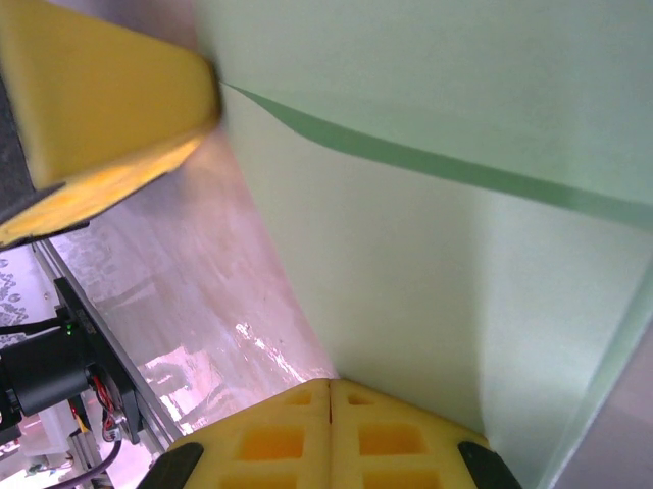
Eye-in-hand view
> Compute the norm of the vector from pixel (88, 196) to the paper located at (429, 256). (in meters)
Approximately 0.078 m.
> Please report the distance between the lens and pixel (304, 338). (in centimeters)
It's roughly 9.8 cm from the lens.
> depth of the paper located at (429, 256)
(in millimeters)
Its depth is about 63 mm.
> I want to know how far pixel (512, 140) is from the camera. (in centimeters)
It's 4.9 cm away.
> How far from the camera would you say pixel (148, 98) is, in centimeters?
Roughly 8.1 cm.
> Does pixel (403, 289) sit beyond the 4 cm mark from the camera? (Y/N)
Y
